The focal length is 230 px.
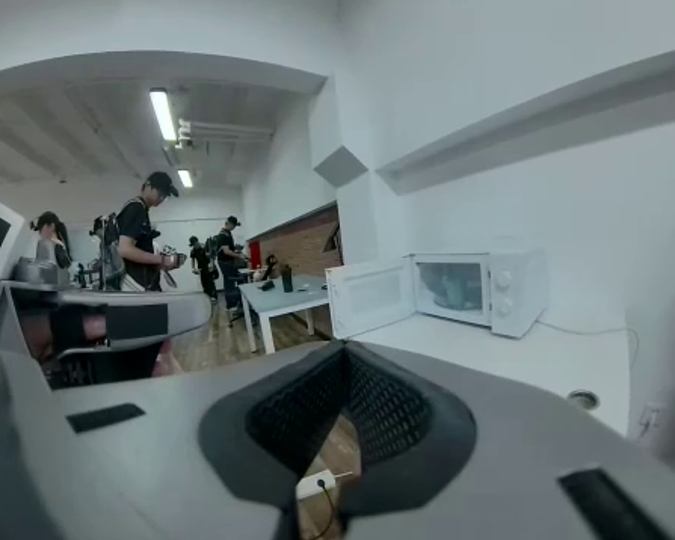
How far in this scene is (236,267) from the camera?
162.06 inches

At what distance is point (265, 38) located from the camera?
0.883 m

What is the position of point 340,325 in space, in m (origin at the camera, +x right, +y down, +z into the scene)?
(0.009, 0.186, 0.772)

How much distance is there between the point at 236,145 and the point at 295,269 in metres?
2.590

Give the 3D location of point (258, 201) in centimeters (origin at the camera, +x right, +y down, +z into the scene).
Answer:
(-147.2, -123.4, 398.3)

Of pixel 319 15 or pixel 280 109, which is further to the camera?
pixel 280 109

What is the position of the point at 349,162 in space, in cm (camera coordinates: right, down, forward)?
(6.4, -60.6, 118.5)

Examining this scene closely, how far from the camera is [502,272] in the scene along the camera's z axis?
21.61 inches

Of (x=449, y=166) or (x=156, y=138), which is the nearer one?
(x=449, y=166)

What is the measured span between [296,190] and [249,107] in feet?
5.221

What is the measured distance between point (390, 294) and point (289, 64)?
1360 millimetres

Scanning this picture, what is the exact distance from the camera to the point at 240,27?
31.89 inches

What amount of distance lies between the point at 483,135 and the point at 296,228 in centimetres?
235.3

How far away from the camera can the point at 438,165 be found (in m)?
0.971

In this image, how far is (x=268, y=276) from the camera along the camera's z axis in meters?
3.498

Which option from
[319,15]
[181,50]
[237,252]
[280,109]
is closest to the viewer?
[181,50]

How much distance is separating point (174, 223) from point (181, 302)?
6453 mm

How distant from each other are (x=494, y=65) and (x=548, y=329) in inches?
35.22

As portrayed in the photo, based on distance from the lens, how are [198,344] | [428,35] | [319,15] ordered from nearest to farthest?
[428,35]
[319,15]
[198,344]

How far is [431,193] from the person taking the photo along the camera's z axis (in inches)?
41.45

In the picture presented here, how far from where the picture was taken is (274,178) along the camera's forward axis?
2989 millimetres

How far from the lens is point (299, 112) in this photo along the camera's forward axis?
6.548 ft

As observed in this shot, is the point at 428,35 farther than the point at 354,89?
No
